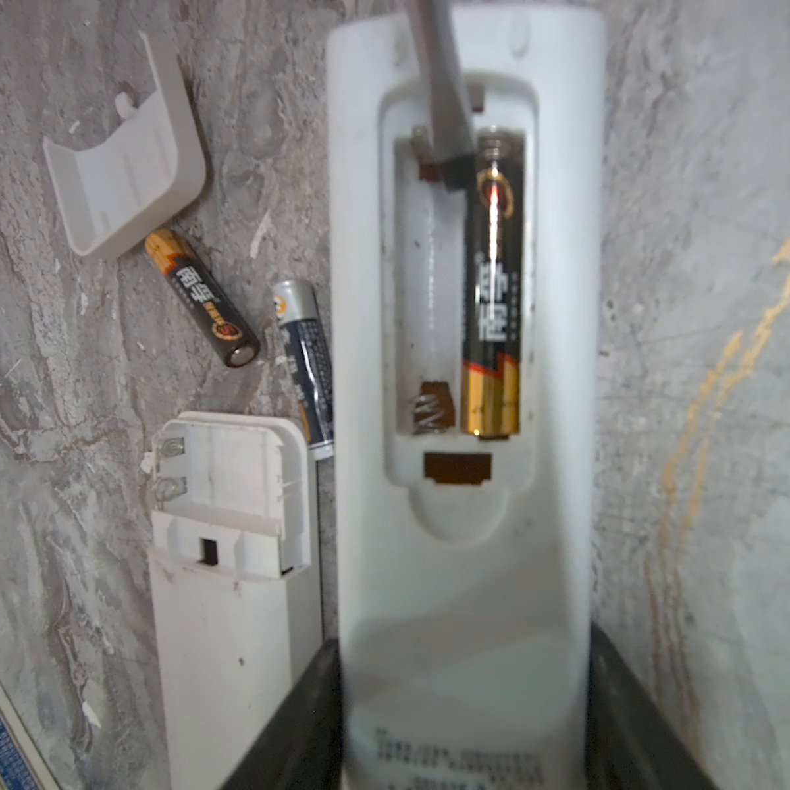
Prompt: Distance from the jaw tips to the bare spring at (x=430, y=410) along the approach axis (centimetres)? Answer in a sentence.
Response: The approach depth from the fingertips to the bare spring at (x=430, y=410) is about 1.1 cm.

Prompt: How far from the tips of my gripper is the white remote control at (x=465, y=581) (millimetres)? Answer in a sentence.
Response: The white remote control at (x=465, y=581) is located 27 mm from the end effector's fingertips.

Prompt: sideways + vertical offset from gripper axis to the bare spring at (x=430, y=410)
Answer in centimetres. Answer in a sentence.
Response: The alignment correction needed for the bare spring at (x=430, y=410) in the tool frame is 0.5 cm to the left and 5.1 cm up.

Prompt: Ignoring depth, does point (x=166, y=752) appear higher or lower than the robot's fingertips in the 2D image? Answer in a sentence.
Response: Point (x=166, y=752) is lower in the 2D image.

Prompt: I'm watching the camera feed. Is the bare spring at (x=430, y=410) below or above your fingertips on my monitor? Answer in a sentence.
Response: In the picture, the bare spring at (x=430, y=410) is above the fingertips.

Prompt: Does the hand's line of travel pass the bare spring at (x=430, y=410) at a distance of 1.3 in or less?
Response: No

